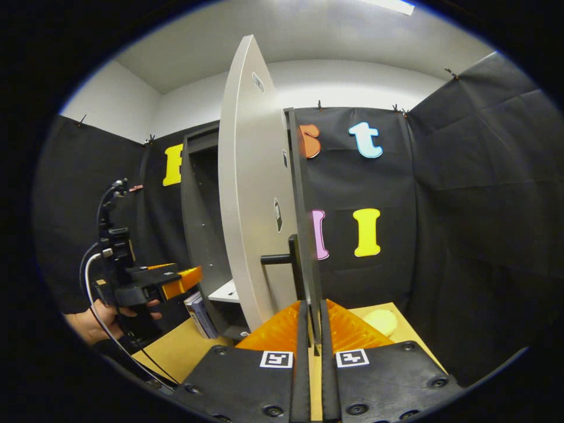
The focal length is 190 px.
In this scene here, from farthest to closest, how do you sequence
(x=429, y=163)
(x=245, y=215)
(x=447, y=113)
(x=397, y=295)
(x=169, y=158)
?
(x=169, y=158) → (x=397, y=295) → (x=429, y=163) → (x=447, y=113) → (x=245, y=215)

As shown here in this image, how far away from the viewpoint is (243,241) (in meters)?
0.115

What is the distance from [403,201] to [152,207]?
60.61 inches

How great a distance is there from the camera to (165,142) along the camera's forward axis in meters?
1.039

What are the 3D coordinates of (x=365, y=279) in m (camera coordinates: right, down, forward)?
(0.466, 0.445, 0.931)

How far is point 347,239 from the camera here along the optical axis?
95.0 cm

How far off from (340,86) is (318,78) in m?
0.206

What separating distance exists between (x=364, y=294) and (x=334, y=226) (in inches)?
20.15

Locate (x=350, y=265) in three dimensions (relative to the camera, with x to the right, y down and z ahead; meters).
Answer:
(0.372, 0.343, 0.943)

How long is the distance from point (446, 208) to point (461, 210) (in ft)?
0.362

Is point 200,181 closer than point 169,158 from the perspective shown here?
Yes

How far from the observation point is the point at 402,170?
0.928 meters

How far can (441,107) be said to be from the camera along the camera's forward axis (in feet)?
1.750

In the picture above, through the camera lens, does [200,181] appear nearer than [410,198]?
Yes

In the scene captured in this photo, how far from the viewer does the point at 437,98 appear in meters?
0.538

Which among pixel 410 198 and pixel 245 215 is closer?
pixel 245 215

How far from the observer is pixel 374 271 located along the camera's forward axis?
36.43 inches

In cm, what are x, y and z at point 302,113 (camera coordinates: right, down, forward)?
(10.2, -69.1, 100.7)

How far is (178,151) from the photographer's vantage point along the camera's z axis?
3.449 ft

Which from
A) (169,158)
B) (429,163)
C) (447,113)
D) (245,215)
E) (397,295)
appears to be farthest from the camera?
(169,158)

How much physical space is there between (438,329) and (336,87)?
193.8cm

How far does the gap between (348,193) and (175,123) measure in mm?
1306

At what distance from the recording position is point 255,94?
0.166 metres
